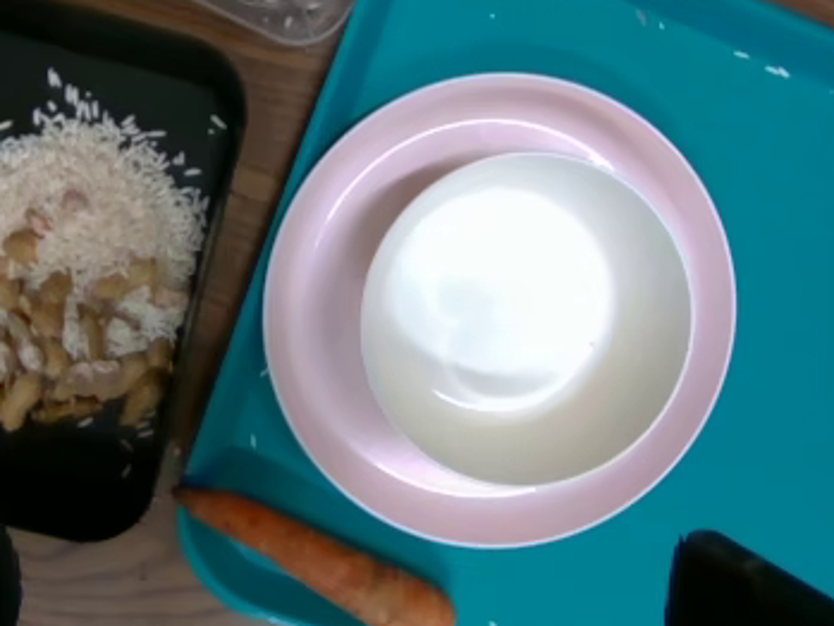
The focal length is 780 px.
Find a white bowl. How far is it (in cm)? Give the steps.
Pixel: (526, 283)
Opposite edges: (525, 154), (525, 483)
Span in the image = 483 − 154 = 329 px
Real span ≈ 12.6 cm
Distance from the camera = focal length × real span ÷ span in the image = 780 × 12.6 ÷ 329 = 29.9 cm
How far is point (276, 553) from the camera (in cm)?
30.0
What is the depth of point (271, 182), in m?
0.315
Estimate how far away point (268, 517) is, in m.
0.301
